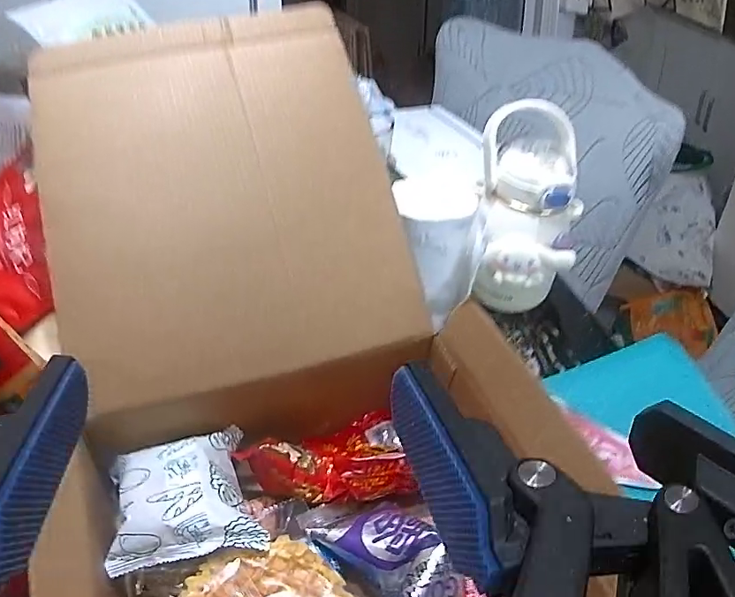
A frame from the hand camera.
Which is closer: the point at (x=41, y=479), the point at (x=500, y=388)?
the point at (x=41, y=479)

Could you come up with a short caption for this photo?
Gripper reaching into a box of snacks

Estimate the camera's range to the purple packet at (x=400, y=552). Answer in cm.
27.9 centimetres

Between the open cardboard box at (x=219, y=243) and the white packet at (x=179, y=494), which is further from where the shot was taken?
the open cardboard box

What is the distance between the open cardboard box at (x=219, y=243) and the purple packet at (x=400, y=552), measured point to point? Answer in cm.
20.9 centimetres

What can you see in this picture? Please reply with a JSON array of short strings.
["open cardboard box", "white packet", "red packets", "purple and white packet", "yellowish snack in clear wrapping", "white bottle with a carry handle", "white cup-shaped container", "grey patterned cushion or chair back", "flat teal surface", "black gripper with blue pads"]

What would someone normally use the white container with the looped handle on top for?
It looks like a drink bottle, normally used for carrying and drinking water or other beverages.

